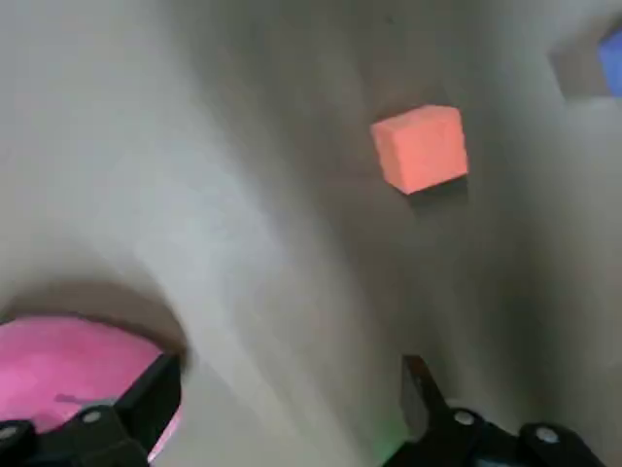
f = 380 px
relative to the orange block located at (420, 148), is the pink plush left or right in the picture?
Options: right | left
left
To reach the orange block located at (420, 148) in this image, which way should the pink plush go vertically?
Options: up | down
up
